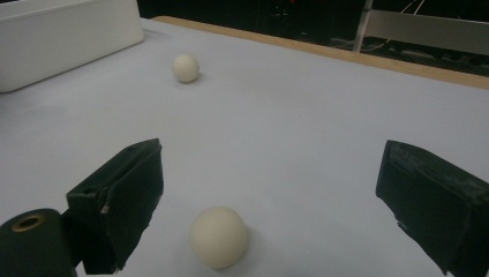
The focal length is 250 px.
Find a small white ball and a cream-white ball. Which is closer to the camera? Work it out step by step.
Small white ball: at (186, 65), depth ≈ 36.4 cm
Cream-white ball: at (218, 232), depth ≈ 16.2 cm
Depths: 16.2 < 36.4
Answer: cream-white ball
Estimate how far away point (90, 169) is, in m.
0.253
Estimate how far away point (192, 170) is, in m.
0.249
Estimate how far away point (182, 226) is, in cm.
20.3
